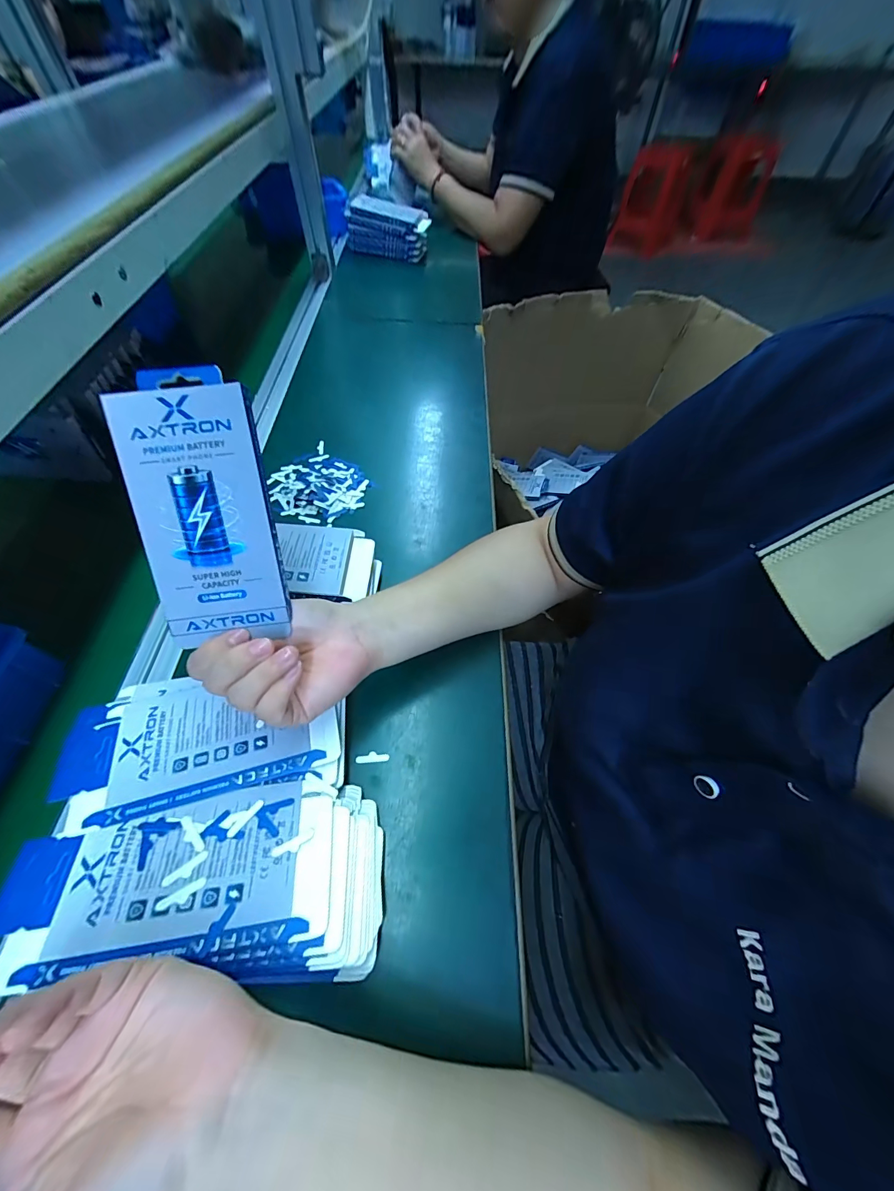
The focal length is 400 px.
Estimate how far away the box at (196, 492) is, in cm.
25.2
